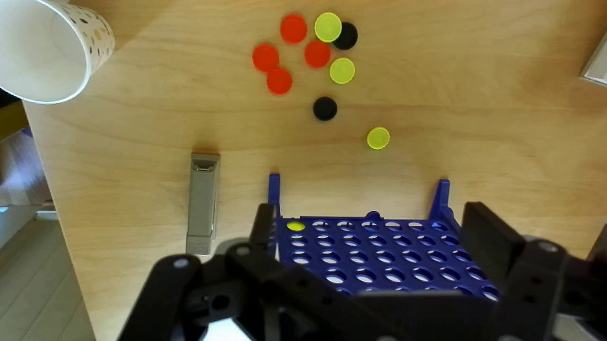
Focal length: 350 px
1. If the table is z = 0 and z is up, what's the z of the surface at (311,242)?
about 10.8 centimeters
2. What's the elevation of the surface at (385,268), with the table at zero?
about 16.0 centimeters
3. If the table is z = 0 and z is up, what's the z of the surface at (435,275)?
about 17.3 centimeters
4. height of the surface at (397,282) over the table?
about 18.2 centimeters
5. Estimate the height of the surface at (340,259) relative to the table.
about 14.0 centimeters
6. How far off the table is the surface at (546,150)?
about 0.0 centimeters
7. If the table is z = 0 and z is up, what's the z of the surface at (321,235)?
about 9.2 centimeters
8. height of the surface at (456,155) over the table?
about 0.0 centimeters
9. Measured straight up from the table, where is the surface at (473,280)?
about 18.2 centimeters
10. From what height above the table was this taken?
about 44.4 centimeters
